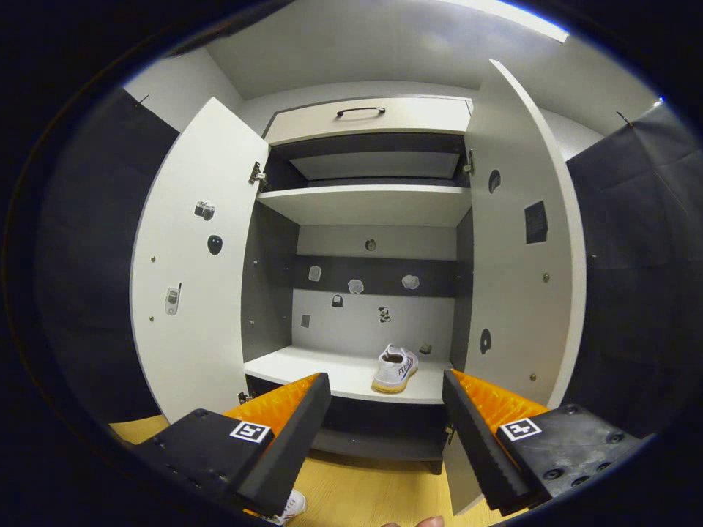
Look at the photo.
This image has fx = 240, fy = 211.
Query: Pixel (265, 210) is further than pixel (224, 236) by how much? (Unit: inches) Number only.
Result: 5.5
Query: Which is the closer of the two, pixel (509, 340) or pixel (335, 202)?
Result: pixel (509, 340)
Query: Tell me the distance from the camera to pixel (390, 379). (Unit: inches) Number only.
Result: 15.2
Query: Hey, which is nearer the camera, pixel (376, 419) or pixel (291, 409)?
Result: pixel (291, 409)
